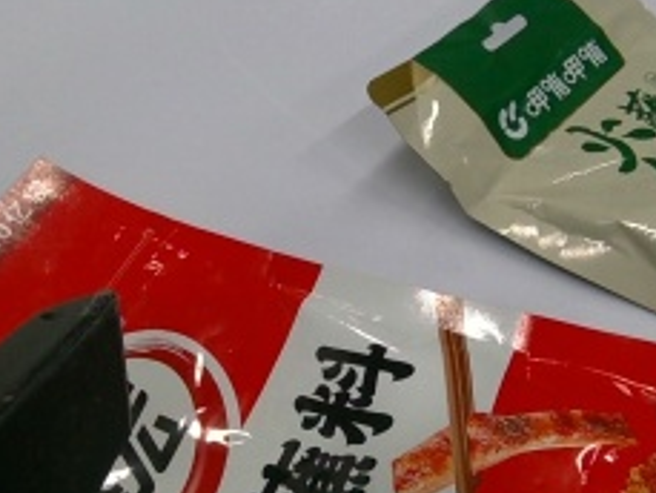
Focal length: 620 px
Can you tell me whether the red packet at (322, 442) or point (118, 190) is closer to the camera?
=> Of the red packet at (322, 442) and point (118, 190), the one in front from the camera's view is the red packet at (322, 442).
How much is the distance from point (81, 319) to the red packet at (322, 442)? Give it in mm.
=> Measured in 3D, the distance from point (81, 319) to the red packet at (322, 442) is 77 millimetres.
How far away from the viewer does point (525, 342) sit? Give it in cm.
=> The camera sees point (525, 342) at a depth of 15.3 centimetres.
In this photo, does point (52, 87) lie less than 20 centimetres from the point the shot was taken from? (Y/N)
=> N.
